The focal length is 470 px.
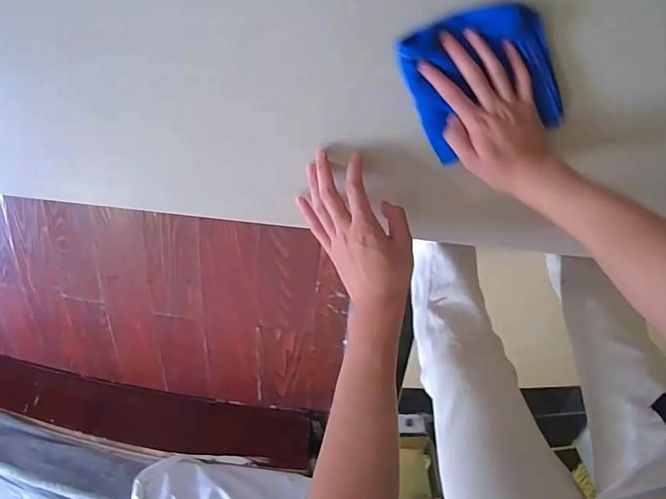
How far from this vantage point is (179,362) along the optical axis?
4.371ft

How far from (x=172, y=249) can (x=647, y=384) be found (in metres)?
1.045

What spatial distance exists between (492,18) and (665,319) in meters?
0.312

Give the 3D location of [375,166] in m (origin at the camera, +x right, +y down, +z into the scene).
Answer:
(0.045, -0.090, 0.501)

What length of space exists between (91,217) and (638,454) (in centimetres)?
121.3

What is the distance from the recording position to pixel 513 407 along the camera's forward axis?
549 mm

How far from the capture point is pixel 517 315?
1.037 meters

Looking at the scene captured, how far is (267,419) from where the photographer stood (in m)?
1.377

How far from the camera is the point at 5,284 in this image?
4.012ft

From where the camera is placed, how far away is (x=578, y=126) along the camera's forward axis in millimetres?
455

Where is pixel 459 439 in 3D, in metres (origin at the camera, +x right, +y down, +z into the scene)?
(0.147, 0.234, 0.526)

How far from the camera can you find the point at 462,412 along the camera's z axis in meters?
0.546

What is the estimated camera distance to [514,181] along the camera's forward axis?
16.95 inches

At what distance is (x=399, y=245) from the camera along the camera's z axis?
1.541 feet

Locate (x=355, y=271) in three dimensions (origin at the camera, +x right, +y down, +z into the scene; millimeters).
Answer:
(22, 22, 472)
